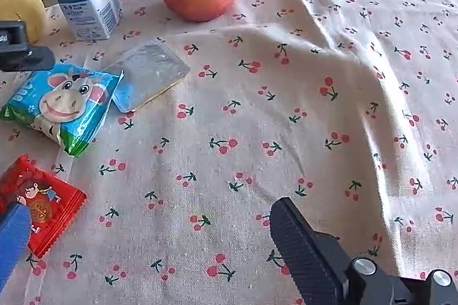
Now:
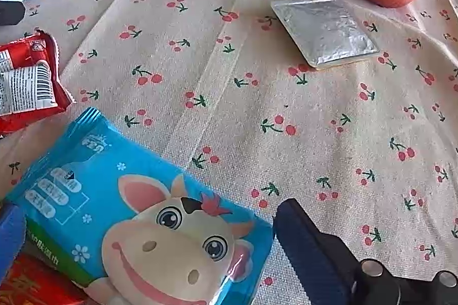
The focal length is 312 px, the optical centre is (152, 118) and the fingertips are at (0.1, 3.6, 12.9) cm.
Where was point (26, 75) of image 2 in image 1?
out of view
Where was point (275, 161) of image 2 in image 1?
[112, 192]
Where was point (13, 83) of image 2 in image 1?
out of view
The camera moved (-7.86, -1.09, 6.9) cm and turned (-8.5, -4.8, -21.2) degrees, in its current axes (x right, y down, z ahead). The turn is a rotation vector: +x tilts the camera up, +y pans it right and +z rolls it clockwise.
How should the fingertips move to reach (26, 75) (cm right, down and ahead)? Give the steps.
Match in image 1: out of view, so can't triangulate
Depth by eye ≈ 15.7 cm
Right of the camera ≈ -6.8 cm
Down from the camera ≈ -2.3 cm
Offset = (right, down, depth) − fingertips = (-6.8, -2.3, 15.7) − (0.1, 3.6, 12.9) = (-6.9, -5.9, 2.8) cm
Would closing now pinch that exact spot? no
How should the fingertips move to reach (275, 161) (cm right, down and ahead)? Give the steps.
Match in image 1: (112, 192)
Lens distortion: small
Without the rotation = (112, 192) rotated by (8.5, 4.8, 21.2) degrees = (123, 131)
Parallax in x = 123 − 275 = -152 px
Pixels from centre = 123 − 152 = -29 px
Depth = (focal length × move right − pixels from centre × move ahead) / parallax = (312 × (-7.86) − (-29) × 6.9) / (-152) = (-2452.32 − (-200.1)) / (-152) = -2252.22 / (-152) = 14.8 cm
Right of the camera ≈ 6.2 cm
Down from the camera ≈ 2.2 cm
Offset = (right, down, depth) − fingertips = (6.2, 2.2, 14.8) − (0.1, 3.6, 12.9) = (6.1, -1.4, 1.9) cm
Would closing now pinch that exact spot? no
